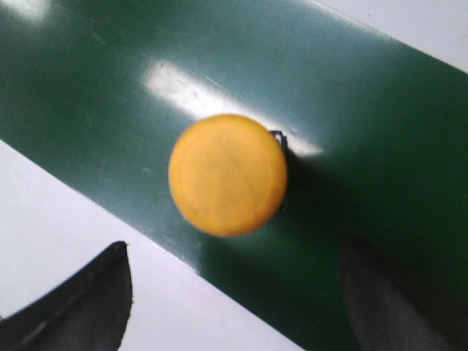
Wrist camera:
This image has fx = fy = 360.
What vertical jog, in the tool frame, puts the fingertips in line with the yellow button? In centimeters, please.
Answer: Up by 3.2 centimeters
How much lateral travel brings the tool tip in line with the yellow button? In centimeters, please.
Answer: Left by 0.3 centimeters
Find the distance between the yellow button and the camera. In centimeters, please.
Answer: 10.7 centimeters
